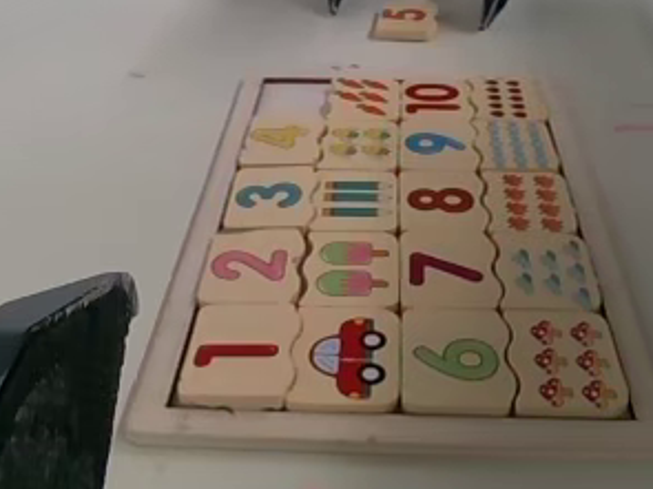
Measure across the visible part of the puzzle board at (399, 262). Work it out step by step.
Actual size ≈ 13.1 cm
Opposite edges: (180, 256), (621, 270)
Size in the image = √((621 − 180)² + (270 − 256)²) = 441 px
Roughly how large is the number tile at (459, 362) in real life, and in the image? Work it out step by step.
Actual size ≈ 2.6 cm
Opposite edges: (404, 361), (508, 364)
Size in the image = √((508 − 404)² + (364 − 361)²) = 104 px
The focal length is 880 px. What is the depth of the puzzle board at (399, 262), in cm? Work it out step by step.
Depth = focal length × actual size ÷ size in the image = 880 × 13.1 ÷ 441 = 26.1 cm
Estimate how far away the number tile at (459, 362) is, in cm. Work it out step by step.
Depth = focal length × actual size ÷ size in the image = 880 × 2.6 ÷ 104 = 22.0 cm
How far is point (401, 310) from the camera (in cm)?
24.0
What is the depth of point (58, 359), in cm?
7.9
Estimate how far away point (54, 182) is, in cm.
30.1
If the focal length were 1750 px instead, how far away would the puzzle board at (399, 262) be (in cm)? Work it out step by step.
Depth = focal length × actual size ÷ size in the image = 1750 × 13.1 ÷ 441 = 52.0 cm
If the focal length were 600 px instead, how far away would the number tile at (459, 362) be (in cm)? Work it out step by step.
Depth = focal length × actual size ÷ size in the image = 600 × 2.6 ÷ 104 = 15.0 cm
